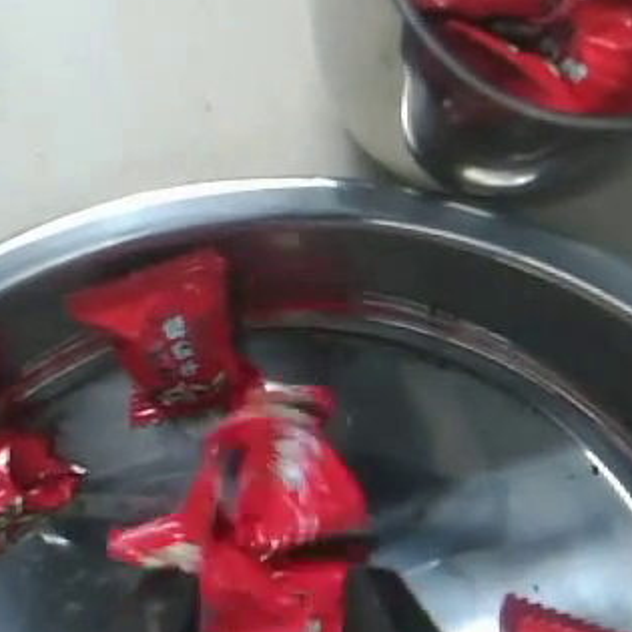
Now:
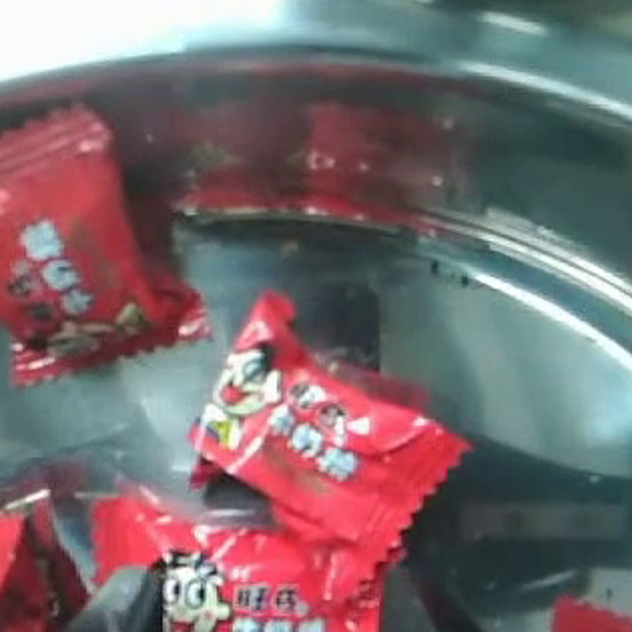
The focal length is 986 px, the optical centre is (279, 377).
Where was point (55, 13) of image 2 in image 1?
[203, 194]
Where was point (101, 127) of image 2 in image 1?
[222, 259]
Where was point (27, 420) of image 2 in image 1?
[137, 451]
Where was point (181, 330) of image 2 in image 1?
[249, 391]
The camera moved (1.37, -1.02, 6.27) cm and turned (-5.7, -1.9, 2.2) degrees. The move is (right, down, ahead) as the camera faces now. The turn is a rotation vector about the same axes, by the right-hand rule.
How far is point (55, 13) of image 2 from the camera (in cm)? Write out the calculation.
Match in image 1: (203, 194)
Lens distortion: small
With the camera's turn undone = (203, 194) rotated by (5.7, 1.9, -2.2) degrees = (225, 93)
Shift in x = 225 - 55 = 170 px
Pixels from centre = 225 - 279 = -54 px
Depth = (focal length * move right - pixels from centre * move ahead) / shift = (986 * 1.37 - (-54) * 6.27) / 170 = (1350.82 - (-338.58)) / 170 = 1689.4 / 170 = 9.9 cm
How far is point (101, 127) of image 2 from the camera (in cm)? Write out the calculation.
Match in image 1: (222, 259)
Lens distortion: small
With the camera's turn undone = (222, 259) rotated by (5.7, 1.9, -2.2) degrees = (248, 160)
Shift in x = 248 - 101 = 147 px
Pixels from centre = 248 - 279 = -31 px
Depth = (focal length * move right - pixels from centre * move ahead) / shift = (986 * 1.37 - (-31) * 6.27) / 147 = (1350.82 - (-194.37)) / 147 = 1545.19 / 147 = 10.5 cm
